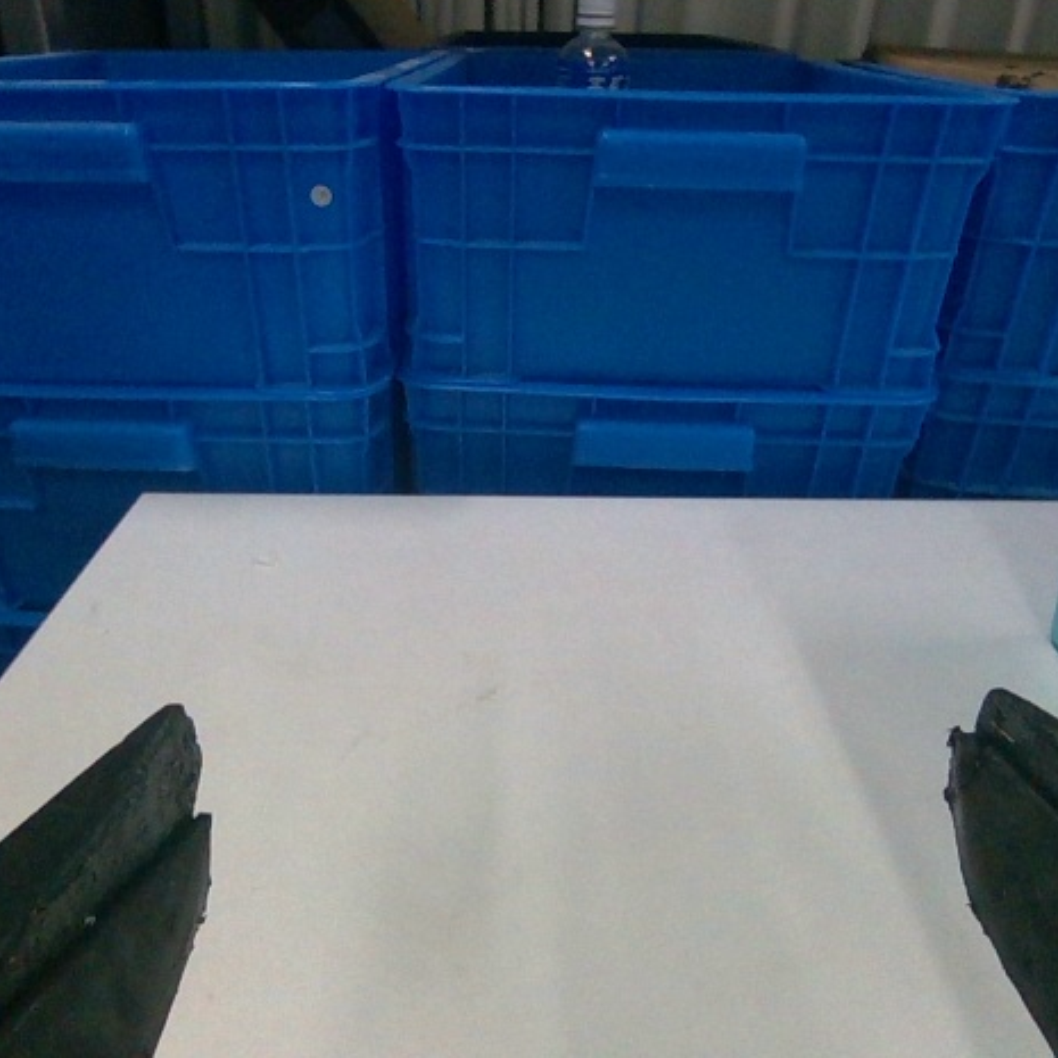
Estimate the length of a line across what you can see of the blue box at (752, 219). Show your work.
True size: about 29.6 cm
Edges: (410, 219), (963, 219)
Size in pixels = 963 - 410 = 553 px
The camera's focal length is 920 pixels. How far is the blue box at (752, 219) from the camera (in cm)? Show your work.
Distance = focal length * true size / size in pixels = 920 * 29.6 / 553 = 49.2 cm
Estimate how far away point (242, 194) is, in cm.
45.5
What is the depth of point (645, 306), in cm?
51.3
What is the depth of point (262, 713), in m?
0.375
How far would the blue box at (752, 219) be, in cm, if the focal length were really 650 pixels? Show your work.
Distance = focal length * true size / size in pixels = 650 * 29.6 / 553 = 34.8 cm
